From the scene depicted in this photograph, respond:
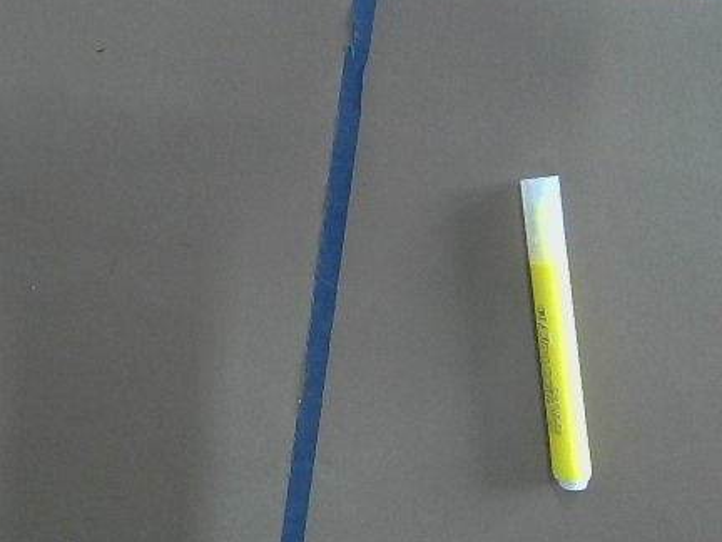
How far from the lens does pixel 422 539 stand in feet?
1.15

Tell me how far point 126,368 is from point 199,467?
54 millimetres

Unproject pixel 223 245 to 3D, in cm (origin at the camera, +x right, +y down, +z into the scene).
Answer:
(-6.0, -1.1, 33.1)

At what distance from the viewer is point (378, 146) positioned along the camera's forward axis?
0.33 m

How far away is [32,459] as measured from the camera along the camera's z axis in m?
0.34

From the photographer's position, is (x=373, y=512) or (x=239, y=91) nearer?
(x=239, y=91)

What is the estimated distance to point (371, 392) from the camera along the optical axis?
1.122 feet

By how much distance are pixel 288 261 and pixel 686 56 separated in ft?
0.62

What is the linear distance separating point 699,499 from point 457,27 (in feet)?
0.75

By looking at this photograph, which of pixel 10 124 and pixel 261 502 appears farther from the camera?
pixel 261 502

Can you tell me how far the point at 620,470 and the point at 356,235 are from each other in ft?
0.51

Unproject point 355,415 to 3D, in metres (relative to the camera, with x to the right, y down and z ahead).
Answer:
(-0.003, 0.063, 0.343)

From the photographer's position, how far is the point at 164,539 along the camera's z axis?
1.126 feet

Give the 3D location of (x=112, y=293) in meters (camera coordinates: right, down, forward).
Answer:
(-0.108, 0.010, 0.330)

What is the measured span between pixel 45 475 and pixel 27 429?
2.2 cm

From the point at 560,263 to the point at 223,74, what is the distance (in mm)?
164

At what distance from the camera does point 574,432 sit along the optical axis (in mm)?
342

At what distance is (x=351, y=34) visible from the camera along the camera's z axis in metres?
0.33

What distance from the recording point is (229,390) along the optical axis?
0.34 metres

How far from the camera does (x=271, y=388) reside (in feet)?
1.11

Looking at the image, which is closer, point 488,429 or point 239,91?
point 239,91
